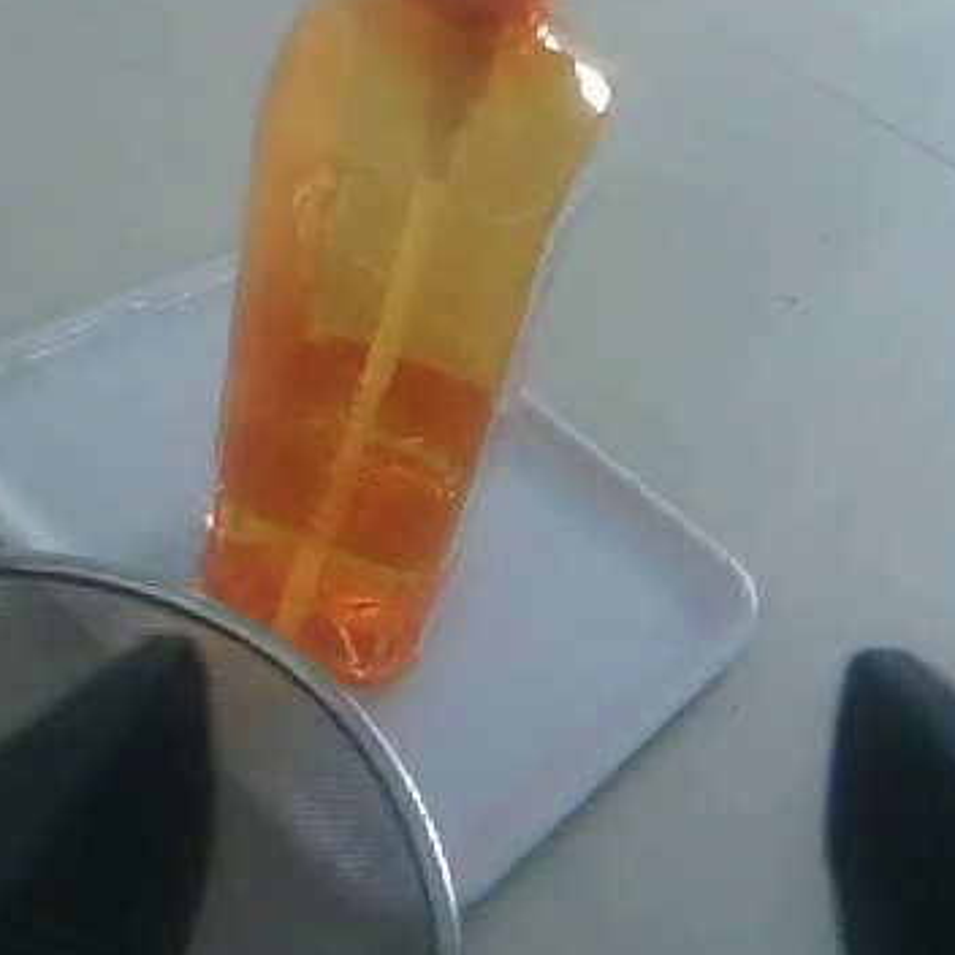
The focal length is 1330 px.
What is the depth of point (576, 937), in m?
0.383
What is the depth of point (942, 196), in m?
0.753
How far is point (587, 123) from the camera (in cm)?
31.5
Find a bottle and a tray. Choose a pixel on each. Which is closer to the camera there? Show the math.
Bottle: pixel (386, 356), depth ≈ 33.1 cm
Tray: pixel (595, 611), depth ≈ 47.3 cm
Comparison: 33.1 < 47.3
Closer to the camera: bottle
